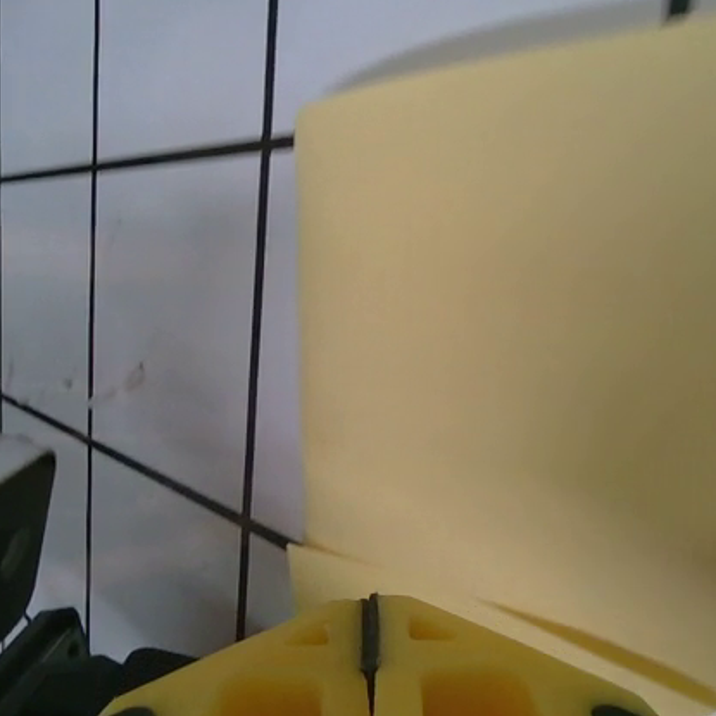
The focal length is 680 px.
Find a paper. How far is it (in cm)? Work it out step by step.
Pixel: (547, 264)
Opposite edges: (518, 615), (554, 49)
Size in the image = sqrt((554 - 518)^2 + (615 - 49)^2) = 567 px
Actual size: about 10.1 cm
Distance = focal length * actual size / size in the image = 680 * 10.1 / 567 = 12.1 cm
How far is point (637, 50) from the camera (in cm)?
10.6
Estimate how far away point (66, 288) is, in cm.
26.4
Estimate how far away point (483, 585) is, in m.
0.132
